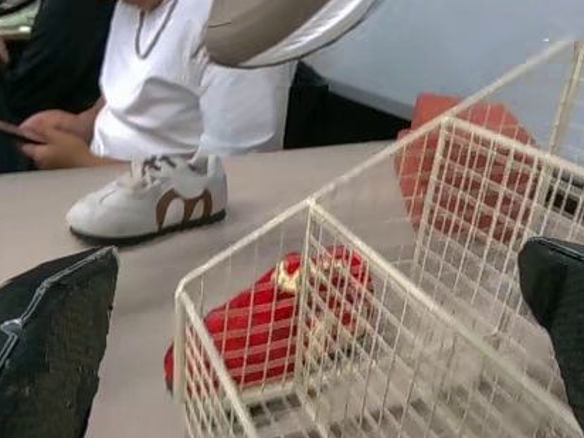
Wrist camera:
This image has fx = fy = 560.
Which lies at a shorter distance from the camera: point (41,316) or the white shirt at (179,74)?
Point (41,316) sits closer.

What is the depth value of point (14,369)?
Roughly 63 millimeters from the viewpoint.

Determine the additional camera distance of point (94,216) over point (102,306).
Close to 388 millimeters.

What distance separates point (312,339) from the camera?
Point (312,339) sits about 296 millimeters away.

